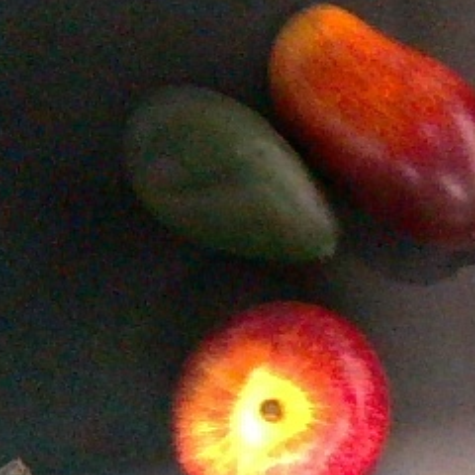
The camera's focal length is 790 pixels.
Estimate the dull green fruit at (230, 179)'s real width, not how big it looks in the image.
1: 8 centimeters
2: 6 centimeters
2
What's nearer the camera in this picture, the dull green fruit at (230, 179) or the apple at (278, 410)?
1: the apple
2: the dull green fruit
1
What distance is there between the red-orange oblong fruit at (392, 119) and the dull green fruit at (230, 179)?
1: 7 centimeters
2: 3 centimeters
1
